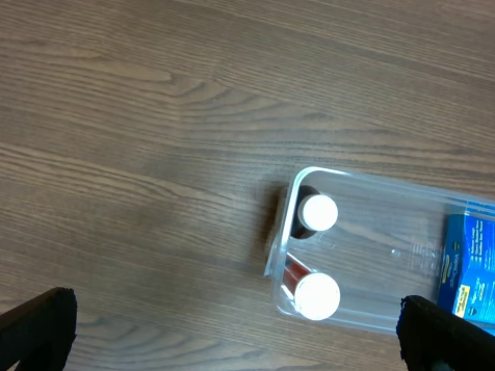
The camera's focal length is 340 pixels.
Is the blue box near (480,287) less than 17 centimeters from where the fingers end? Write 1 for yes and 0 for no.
0
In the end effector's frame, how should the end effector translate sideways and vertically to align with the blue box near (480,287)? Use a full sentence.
Aligning the claw with the blue box near (480,287) in the gripper's own frame takes 26.5 centimeters right and 18.4 centimeters down.
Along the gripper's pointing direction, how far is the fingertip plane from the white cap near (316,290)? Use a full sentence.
The axial distance from the jaws to the white cap near (316,290) is 11.8 centimeters.
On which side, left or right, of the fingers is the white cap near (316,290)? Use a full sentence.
For alignment with the white cap near (316,290), the direction of travel is right.
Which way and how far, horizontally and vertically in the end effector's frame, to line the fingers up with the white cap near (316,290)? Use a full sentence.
In the gripper's own frame, pointing the fingers straight at the white cap near (316,290) calls for a shift of 5.9 centimeters right and 10.3 centimeters down.
